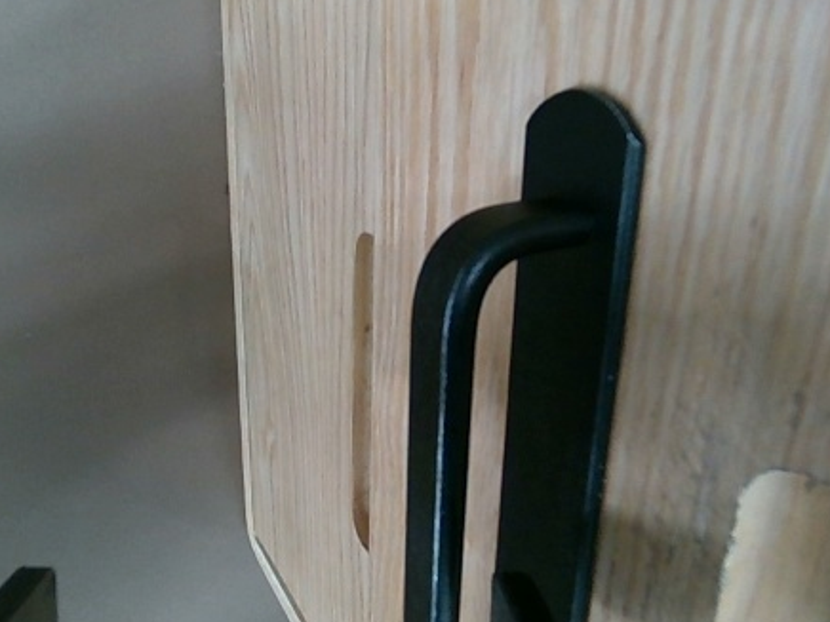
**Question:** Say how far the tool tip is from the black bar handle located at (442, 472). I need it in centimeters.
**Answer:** I estimate 4.7 cm.

